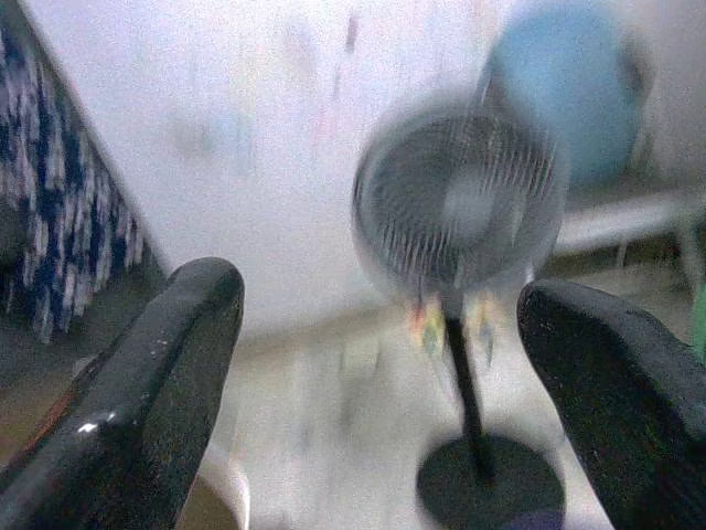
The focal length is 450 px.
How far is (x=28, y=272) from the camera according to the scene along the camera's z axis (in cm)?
80.1

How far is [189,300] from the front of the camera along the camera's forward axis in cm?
7.5

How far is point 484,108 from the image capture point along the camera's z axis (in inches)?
19.84

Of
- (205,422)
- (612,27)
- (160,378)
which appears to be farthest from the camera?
(612,27)

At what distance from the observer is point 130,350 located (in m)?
0.06

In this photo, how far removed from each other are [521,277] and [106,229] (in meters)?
0.89

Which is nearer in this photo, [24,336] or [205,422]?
[205,422]

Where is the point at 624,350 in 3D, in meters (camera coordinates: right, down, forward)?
(0.041, 0.013, 0.068)

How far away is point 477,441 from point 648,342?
0.84 meters

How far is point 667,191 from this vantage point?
0.95m

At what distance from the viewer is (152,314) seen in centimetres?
7.1

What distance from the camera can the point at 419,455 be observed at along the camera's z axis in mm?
983

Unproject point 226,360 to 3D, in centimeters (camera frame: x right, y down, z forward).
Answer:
(-2.7, 1.9, 9.3)

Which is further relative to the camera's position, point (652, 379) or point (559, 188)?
point (559, 188)

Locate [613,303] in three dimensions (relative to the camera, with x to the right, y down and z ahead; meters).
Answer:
(0.045, 0.006, 0.078)

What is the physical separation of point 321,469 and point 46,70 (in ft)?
3.50

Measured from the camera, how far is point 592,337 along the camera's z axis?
0.08 metres

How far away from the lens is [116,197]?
1.02m

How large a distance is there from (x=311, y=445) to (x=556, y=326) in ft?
3.53

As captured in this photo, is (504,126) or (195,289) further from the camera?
(504,126)

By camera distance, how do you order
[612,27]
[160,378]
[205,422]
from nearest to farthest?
[160,378] < [205,422] < [612,27]

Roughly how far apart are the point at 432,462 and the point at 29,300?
2.753 feet

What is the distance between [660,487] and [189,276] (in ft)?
0.27
